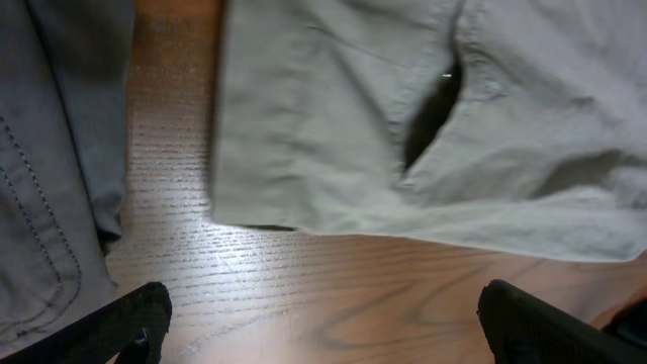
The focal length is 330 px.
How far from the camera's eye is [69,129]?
0.12 m

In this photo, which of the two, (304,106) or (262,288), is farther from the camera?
(262,288)

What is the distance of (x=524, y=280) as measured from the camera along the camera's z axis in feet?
1.18

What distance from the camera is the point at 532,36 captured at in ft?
0.72

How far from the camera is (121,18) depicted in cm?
12.4

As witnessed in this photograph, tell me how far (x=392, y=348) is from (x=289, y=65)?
280 millimetres

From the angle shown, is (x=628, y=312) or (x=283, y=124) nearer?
(x=283, y=124)

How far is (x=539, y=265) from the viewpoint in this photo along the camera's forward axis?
357mm

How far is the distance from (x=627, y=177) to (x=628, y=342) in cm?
34.9

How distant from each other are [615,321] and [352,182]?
1.895 feet

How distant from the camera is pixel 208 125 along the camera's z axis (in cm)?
16.7

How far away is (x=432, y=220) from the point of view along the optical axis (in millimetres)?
256

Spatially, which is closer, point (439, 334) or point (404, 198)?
point (404, 198)

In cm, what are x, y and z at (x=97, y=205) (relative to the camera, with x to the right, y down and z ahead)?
(-9.8, 1.0, 13.9)

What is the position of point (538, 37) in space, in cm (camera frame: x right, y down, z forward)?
(14.5, -9.9, 22.2)

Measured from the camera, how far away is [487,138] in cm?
24.2

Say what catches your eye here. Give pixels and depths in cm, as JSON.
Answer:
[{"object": "khaki shorts", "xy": [334, 120], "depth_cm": 19.2}, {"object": "grey shorts", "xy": [51, 152], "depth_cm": 11.6}]

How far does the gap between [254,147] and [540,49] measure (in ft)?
0.68
